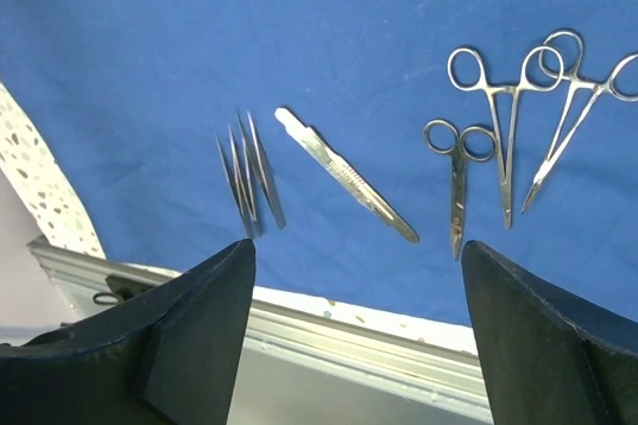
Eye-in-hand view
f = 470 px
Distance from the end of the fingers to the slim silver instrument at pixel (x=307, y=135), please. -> Roughly 24.6 centimeters
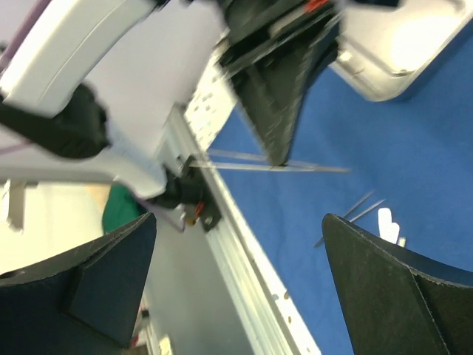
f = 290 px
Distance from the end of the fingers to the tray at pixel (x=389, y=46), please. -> Roughly 34.3 centimeters
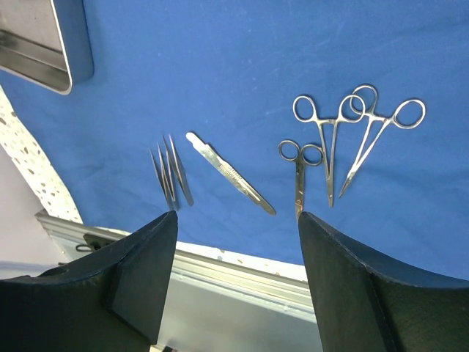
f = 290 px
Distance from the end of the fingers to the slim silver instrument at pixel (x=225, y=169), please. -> Roughly 24.0 centimeters
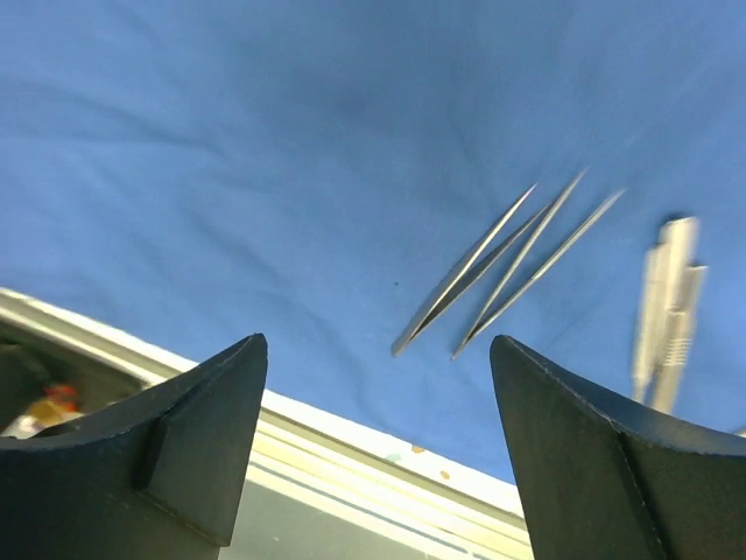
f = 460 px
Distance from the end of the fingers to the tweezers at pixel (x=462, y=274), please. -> Roughly 10.1 centimeters
